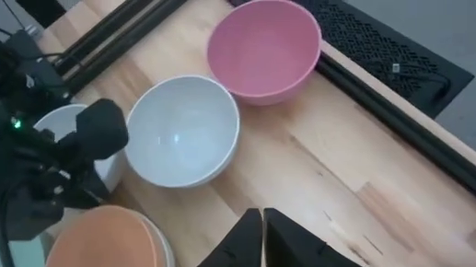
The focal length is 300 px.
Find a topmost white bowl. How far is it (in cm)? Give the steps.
Location: (182, 121)
Edges: (182, 76), (182, 186)
Size in the image = 186 - 76 = 110 px
Physical size ≈ 14.5 cm
Depth = focal length * physical size / size in the image = 300 * 14.5 / 110 = 39.5 cm
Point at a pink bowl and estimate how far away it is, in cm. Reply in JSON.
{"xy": [264, 41], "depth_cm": 44.2}
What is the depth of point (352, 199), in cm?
37.7
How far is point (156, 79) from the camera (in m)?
0.49
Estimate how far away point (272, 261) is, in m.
0.09
